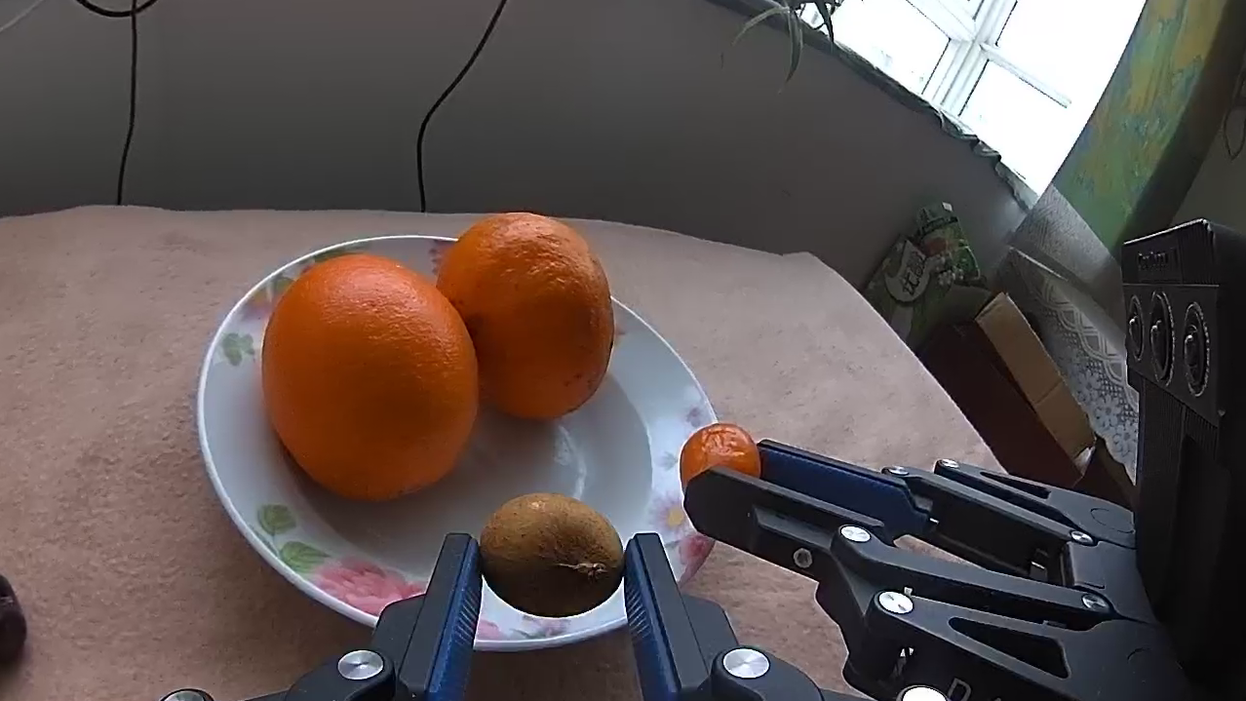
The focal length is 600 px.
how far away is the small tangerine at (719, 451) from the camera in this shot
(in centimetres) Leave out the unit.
16.6
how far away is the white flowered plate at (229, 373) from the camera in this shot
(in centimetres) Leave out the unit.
16.8
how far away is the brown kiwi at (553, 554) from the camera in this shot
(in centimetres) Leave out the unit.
11.3
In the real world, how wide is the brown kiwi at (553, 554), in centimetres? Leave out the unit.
2.8
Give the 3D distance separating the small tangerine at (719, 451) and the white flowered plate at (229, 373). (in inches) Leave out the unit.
5.9
